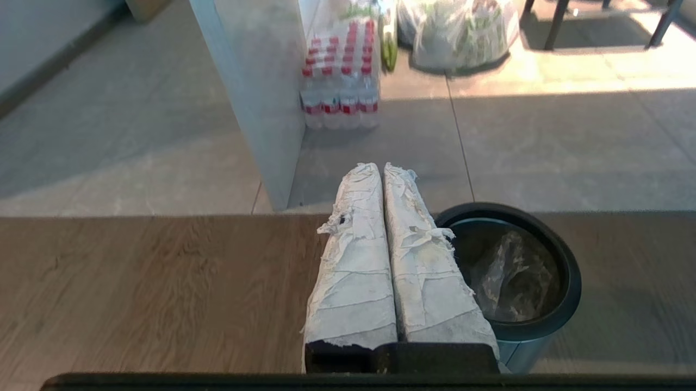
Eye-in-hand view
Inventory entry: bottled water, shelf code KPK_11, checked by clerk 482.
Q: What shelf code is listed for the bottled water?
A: The shelf code listed for the bottled water is KPK_11.
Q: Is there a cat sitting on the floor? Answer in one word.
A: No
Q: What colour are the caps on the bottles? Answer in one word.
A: Red
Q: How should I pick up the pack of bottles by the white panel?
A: Support it from underneath
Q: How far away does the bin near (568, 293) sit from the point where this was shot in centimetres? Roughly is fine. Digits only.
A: 43
